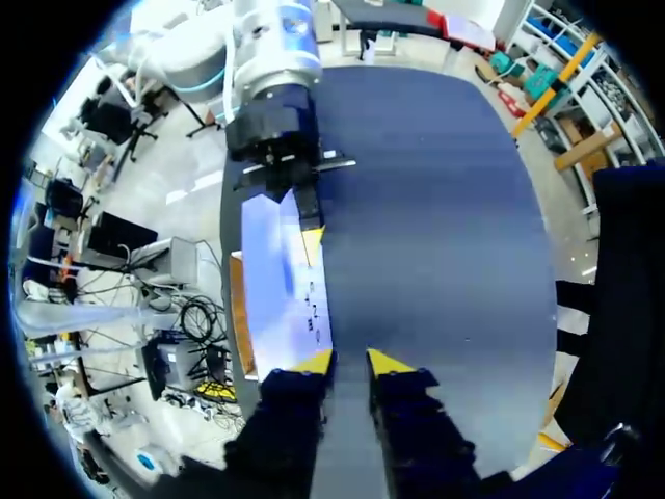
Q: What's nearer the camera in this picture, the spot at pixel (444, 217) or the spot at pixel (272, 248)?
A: The spot at pixel (272, 248).
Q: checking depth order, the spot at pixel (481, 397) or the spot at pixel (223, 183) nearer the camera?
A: The spot at pixel (481, 397).
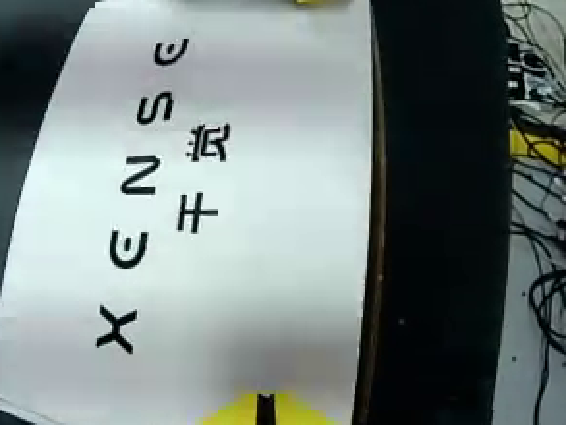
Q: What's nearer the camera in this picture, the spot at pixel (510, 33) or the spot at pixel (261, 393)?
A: The spot at pixel (261, 393).
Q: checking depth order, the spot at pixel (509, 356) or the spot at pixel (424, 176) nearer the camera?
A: The spot at pixel (424, 176).
